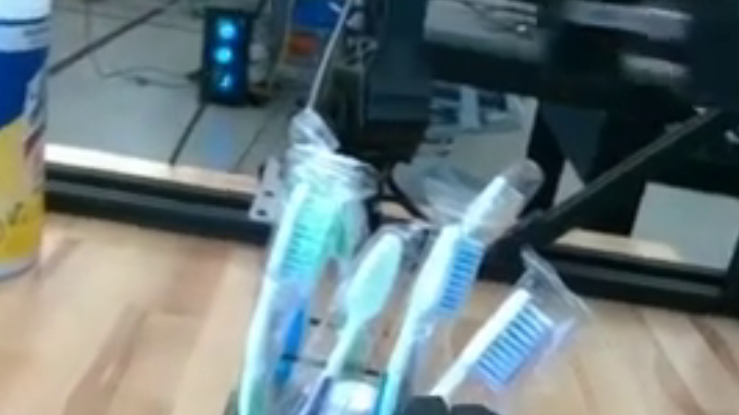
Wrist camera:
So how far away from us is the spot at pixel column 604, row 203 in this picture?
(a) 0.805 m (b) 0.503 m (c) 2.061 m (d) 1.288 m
(a)
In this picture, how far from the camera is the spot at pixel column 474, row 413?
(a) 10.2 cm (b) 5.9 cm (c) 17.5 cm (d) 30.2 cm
(a)
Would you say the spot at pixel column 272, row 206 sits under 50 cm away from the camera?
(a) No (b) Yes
(a)
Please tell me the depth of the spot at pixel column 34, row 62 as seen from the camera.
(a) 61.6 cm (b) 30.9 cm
(a)
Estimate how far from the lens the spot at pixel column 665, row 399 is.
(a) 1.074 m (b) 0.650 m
(b)
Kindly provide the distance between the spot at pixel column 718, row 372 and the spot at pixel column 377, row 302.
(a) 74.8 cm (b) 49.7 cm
(b)
